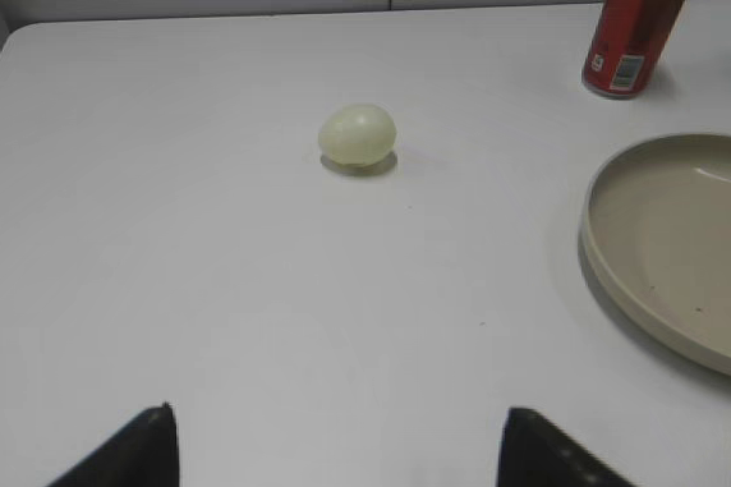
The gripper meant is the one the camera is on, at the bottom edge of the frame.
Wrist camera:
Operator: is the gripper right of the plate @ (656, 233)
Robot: no
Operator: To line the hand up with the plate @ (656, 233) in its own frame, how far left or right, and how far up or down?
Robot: right: 8.5 in, then down: 1.6 in
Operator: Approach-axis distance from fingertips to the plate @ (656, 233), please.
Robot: around 12.0 in
